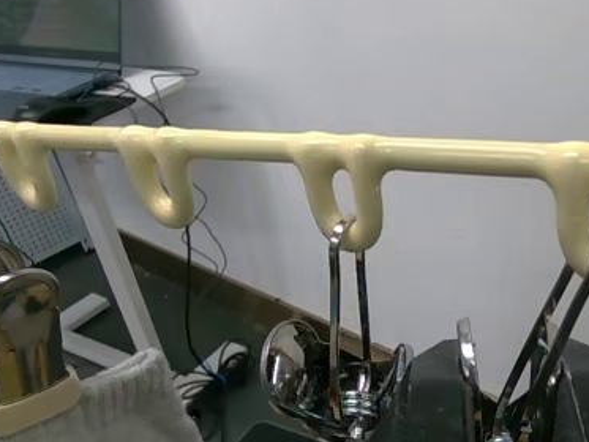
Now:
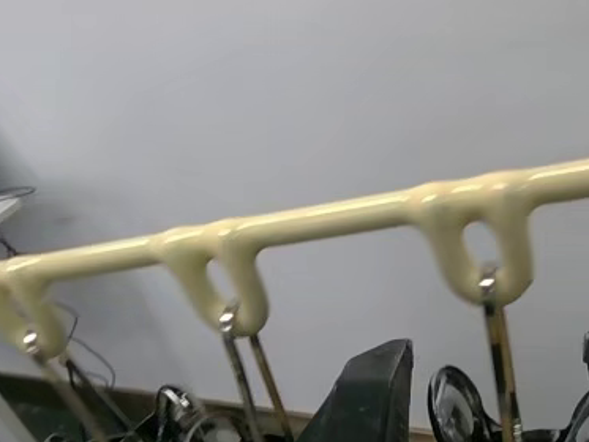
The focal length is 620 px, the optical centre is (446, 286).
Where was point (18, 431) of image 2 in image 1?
[132, 290]
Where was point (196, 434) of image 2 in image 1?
moved
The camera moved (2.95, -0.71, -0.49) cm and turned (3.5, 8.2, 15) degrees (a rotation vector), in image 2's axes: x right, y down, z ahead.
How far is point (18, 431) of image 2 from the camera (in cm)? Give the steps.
Same point in image 1: (132, 290)
Lens distortion: too large to triangulate
Depth ≈ 103.8 cm
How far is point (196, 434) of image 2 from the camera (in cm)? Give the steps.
Same point in image 1: it moved, so can't triangulate
Depth ≈ 12.1 cm
